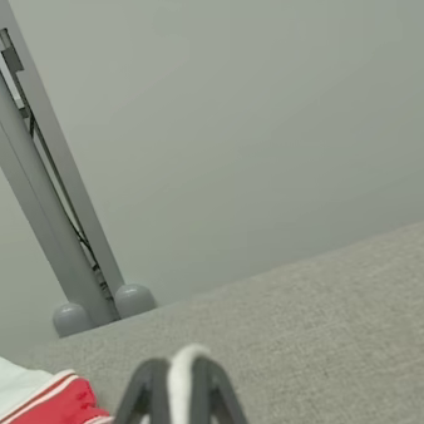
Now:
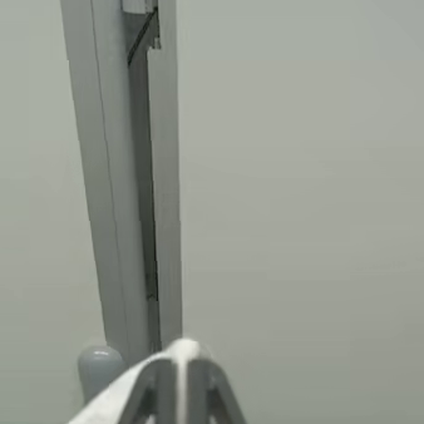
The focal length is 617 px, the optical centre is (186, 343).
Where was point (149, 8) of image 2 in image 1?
[7, 45]
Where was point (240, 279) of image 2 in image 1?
[144, 215]
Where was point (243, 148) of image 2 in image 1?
[107, 116]
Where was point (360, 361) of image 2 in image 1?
[261, 250]
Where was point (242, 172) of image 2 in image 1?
[113, 134]
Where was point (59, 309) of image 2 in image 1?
[24, 284]
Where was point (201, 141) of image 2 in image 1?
[76, 122]
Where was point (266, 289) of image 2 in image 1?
[166, 216]
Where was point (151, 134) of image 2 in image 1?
[40, 130]
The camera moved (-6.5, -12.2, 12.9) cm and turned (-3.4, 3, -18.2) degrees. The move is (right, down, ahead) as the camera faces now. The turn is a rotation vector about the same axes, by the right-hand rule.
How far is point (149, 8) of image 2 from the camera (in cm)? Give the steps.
Same point in image 1: (7, 45)
Lens distortion: small
Corrected for the turn = (7, 45) rotated by (3.4, -3, 18.2) degrees = (79, -54)
Shift in x = 79 - 149 = -70 px
Pixels from centre = 79 - 186 = -107 px
Depth = (focal length * move right - pixels from centre * move ahead) / shift = (617 * (-6.5) - (-107) * 12.9) / (-70) = (-4010.5 - (-1380.3)) / (-70) = -2630.2 / (-70) = 37.6 cm
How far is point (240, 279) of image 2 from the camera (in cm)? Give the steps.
Same point in image 1: (144, 215)
Lens distortion: small
Corrected for the turn = (144, 215) rotated by (3.4, -3, 18.2) degrees = (160, 164)
Shift in y = 164 - 279 = -115 px
Pixels from centre = 164 - 343 = -179 px
Depth = (focal length * move down - pixels from centre * move ahead) / shift = (617 * (-12.2) - (-179) * 12.9) / (-115) = (-7527.4 - (-2309.1)) / (-115) = -5218.3 / (-115) = 45.4 cm
